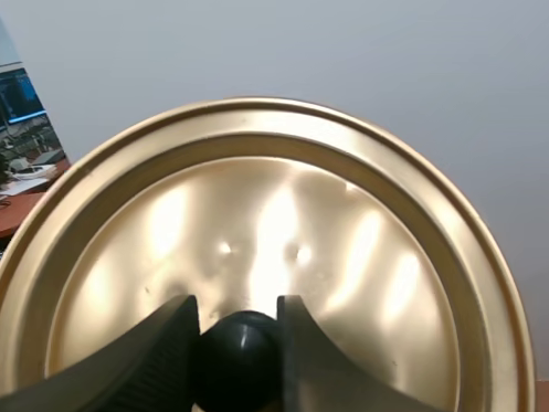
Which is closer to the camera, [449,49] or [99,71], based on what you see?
[449,49]

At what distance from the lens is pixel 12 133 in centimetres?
312.5

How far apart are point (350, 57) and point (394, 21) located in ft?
0.20

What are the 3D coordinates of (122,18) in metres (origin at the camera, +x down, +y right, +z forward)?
(-0.229, -0.186, 0.524)

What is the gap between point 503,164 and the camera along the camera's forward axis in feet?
1.62

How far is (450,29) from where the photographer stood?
0.45 m

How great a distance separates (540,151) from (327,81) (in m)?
0.26

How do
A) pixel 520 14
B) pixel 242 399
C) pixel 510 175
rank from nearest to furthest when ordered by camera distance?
pixel 242 399 → pixel 520 14 → pixel 510 175

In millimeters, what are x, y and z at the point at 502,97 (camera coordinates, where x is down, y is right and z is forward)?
(-119, 250, 462)

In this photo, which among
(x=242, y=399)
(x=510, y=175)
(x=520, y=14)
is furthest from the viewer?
(x=510, y=175)

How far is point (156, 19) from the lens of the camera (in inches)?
20.27

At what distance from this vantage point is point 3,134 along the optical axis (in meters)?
3.03

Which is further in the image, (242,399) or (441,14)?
(441,14)

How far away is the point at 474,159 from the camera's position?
499 mm

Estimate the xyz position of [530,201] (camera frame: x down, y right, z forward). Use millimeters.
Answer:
(-5, 307, 505)

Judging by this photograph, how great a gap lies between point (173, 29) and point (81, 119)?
0.20 metres

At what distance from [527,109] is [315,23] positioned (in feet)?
0.83

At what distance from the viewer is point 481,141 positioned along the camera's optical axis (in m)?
0.49

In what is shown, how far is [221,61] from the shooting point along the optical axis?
52.0 centimetres

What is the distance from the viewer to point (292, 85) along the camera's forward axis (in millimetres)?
513

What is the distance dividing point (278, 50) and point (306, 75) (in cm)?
4.3

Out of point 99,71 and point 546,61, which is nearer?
point 546,61
